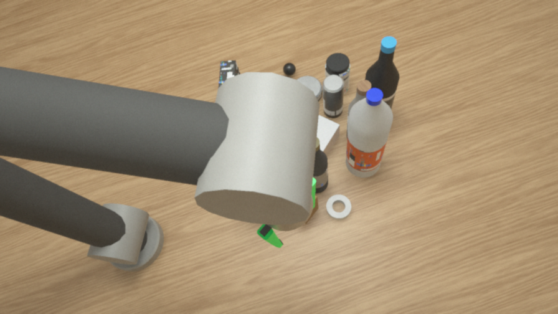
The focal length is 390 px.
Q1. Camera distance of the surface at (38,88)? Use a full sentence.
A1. In camera coordinates, the surface at (38,88) has a depth of 33.9cm.

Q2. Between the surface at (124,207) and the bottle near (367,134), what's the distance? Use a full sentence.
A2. A straight line from the surface at (124,207) to the bottle near (367,134) would be 56.1cm long.

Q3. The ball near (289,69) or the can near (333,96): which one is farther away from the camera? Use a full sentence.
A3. Comparing the can near (333,96) and the ball near (289,69), the more distant object is the ball.

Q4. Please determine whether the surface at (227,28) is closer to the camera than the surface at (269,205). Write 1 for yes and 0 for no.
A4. 0

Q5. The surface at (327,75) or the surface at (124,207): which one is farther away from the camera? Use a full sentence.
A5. Comparing how far the surface at (327,75) and the surface at (124,207) are from the camera, the farther is the surface at (327,75).

